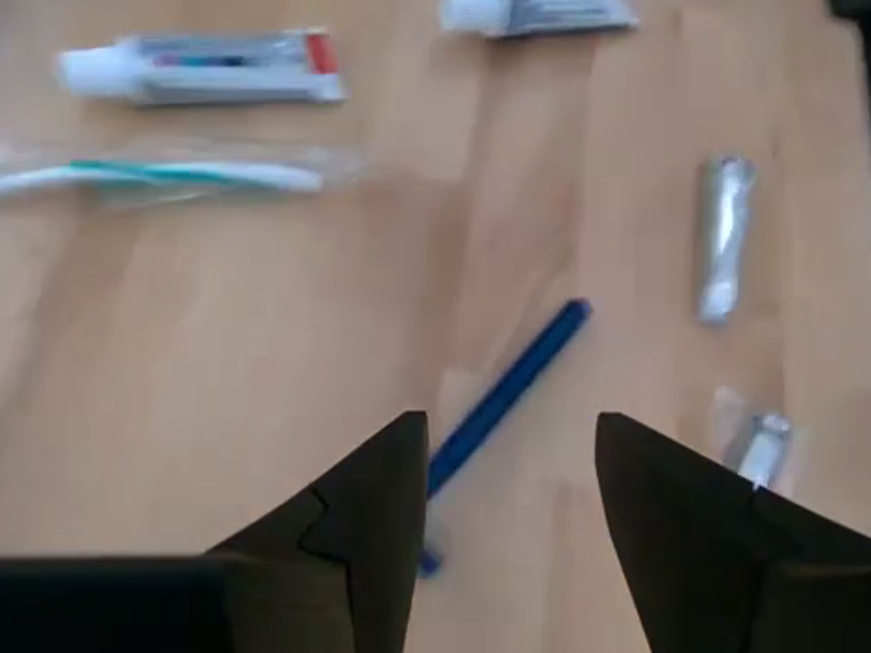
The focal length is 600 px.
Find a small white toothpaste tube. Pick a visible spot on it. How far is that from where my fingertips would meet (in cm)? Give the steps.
Where the fingertips would meet: at (516, 444), depth ≈ 11.0 cm
Small white toothpaste tube: at (152, 71), depth ≈ 22.0 cm
Forward = object depth − fingertip depth = 22.0 − 11.0 = 11.0 cm
Right of the fingertips ≈ -12.4 cm
Down from the fingertips ≈ -11.8 cm
Distance = √(forward² + right² + down²) = √(11.0² + (-12.4)² + (-11.8)²) = 20.3 cm
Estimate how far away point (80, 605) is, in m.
0.035
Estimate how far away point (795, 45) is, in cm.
31.4
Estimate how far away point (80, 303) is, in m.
0.206
